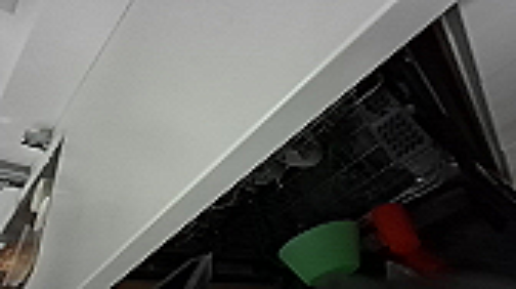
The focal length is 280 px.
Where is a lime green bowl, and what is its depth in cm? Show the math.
Position in the image: (324, 250)
Edge pixels: (288, 264), (358, 241)
Span in the image = √((358 - 288)² + (264 - 241)²) = 74 px
Physical span ≈ 16.4 cm
Depth = focal length · physical span / span in the image = 280 · 16.4 / 74 = 62.1 cm
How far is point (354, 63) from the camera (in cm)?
18.5
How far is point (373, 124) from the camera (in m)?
0.637
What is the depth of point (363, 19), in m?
0.169
